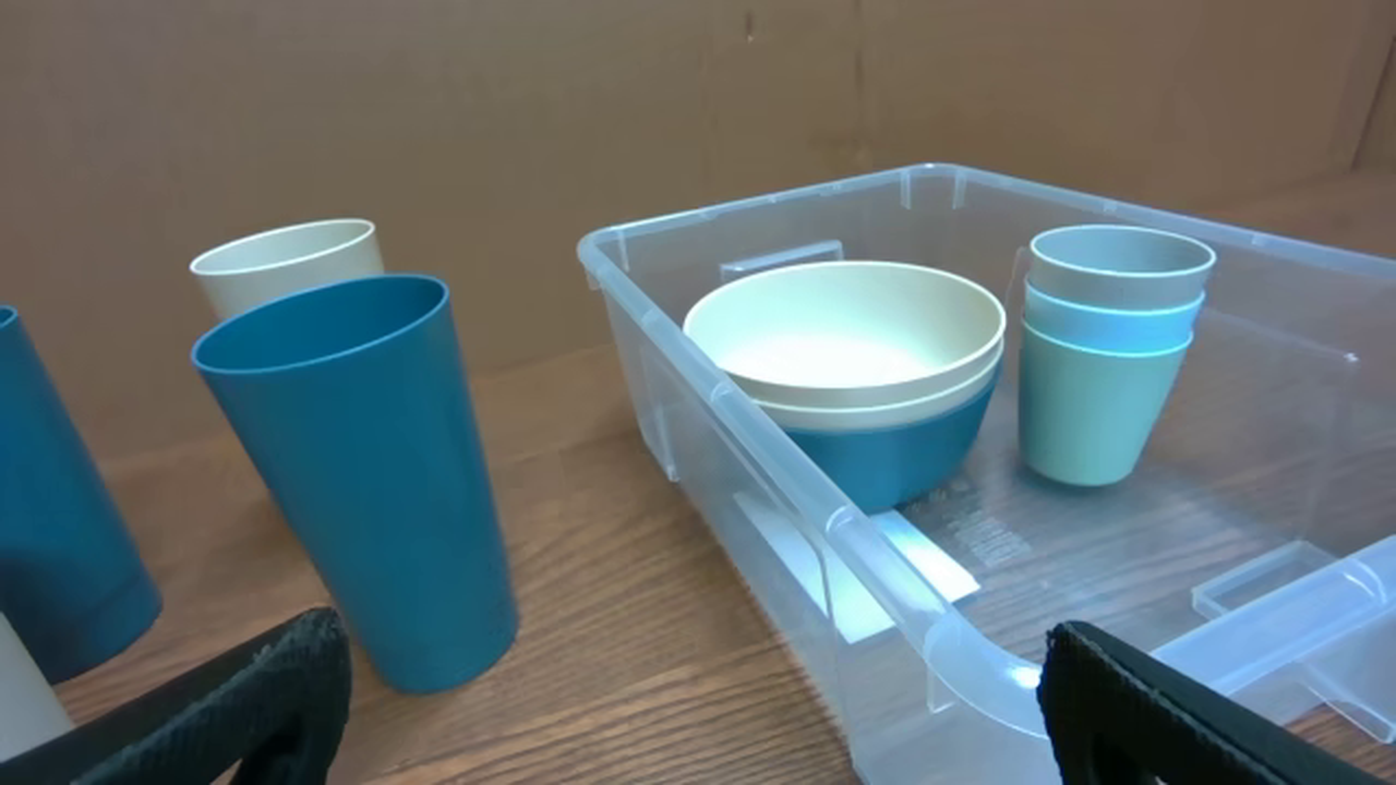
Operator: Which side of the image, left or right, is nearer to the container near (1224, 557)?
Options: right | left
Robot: right
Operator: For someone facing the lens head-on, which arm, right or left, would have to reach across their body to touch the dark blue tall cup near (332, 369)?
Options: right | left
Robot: left
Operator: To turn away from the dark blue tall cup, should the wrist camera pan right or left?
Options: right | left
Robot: right
